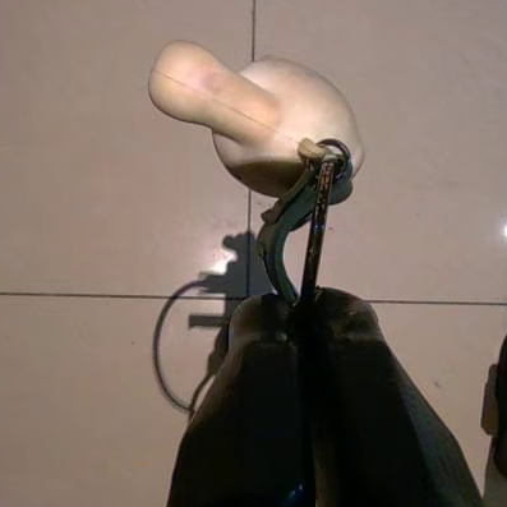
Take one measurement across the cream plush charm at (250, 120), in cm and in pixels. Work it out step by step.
Physical span: about 2.8 cm
Endpoints: (218, 156), (300, 65)
Apparent span = sqrt((300 - 218)^2 + (156 - 65)^2) = 122 px
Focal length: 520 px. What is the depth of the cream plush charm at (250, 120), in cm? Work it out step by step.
Distance = focal length * physical span / apparent span = 520 * 2.8 / 122 = 11.9 cm
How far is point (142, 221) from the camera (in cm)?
61.5
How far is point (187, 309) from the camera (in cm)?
61.9
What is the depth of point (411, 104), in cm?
63.4
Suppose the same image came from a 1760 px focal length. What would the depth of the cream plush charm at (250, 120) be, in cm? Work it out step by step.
Distance = focal length * physical span / apparent span = 1760 * 2.8 / 122 = 40.4 cm
